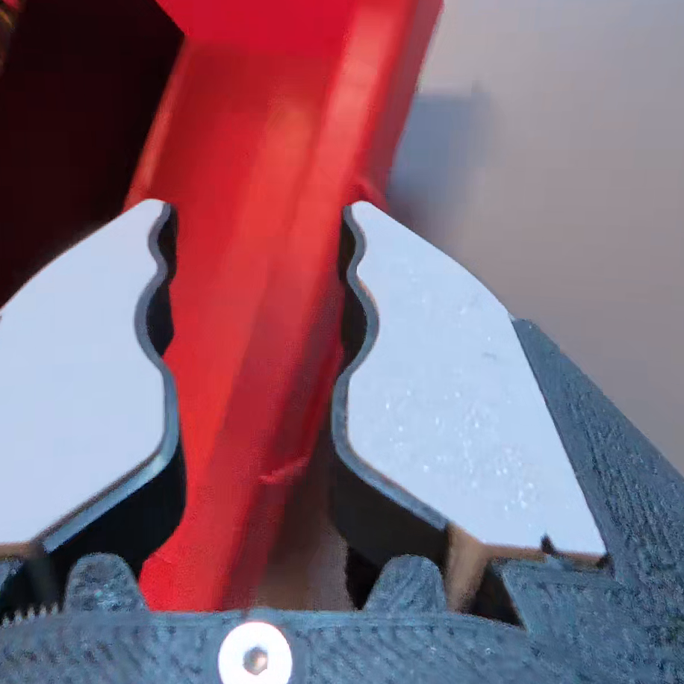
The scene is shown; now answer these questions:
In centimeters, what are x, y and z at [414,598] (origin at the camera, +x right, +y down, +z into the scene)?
(0.6, 2.4, 6.4)

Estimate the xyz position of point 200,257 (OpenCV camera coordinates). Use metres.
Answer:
(-0.052, -0.031, 0.210)

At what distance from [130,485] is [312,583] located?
14.4 centimetres

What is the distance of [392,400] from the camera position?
0.083m

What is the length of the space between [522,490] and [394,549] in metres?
0.016

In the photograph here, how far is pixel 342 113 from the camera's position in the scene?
0.481 ft

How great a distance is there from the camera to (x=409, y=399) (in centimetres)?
8.4

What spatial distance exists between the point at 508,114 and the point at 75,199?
0.145 meters

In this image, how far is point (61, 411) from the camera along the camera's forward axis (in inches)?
2.95

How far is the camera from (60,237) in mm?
191

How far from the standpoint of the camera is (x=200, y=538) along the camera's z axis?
15.5 centimetres

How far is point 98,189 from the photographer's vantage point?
0.657 ft

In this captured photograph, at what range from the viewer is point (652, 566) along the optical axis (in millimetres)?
70

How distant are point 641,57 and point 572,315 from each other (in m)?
0.078

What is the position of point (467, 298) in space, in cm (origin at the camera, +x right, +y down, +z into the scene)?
(1.9, -0.8, 10.1)

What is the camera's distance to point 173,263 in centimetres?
11.8
